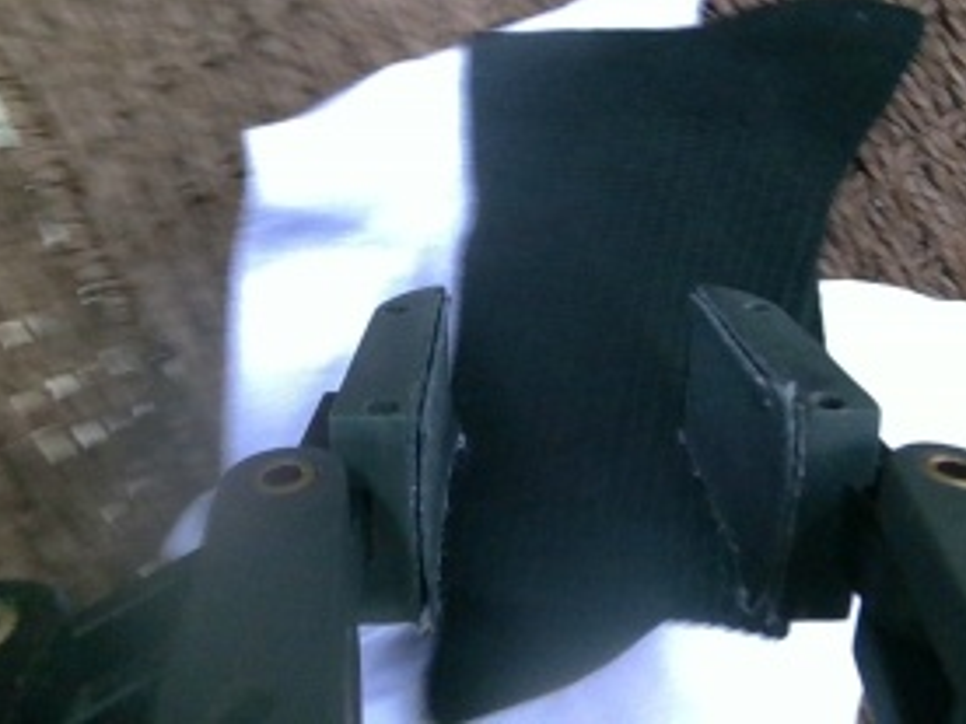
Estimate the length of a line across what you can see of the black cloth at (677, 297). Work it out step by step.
True size ≈ 12.2 cm
Edge pixels: (655, 624), (696, 31)
Size in the image = √((696 − 655)² + (624 − 31)²) = 594 px
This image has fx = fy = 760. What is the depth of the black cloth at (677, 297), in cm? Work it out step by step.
Depth = focal length × true size ÷ size in the image = 760 × 12.2 ÷ 594 = 15.6 cm
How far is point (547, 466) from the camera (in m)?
0.148
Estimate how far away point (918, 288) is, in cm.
17.7
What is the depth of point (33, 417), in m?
0.131
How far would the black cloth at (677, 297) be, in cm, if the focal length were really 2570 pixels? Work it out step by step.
Depth = focal length × true size ÷ size in the image = 2570 × 12.2 ÷ 594 = 52.8 cm
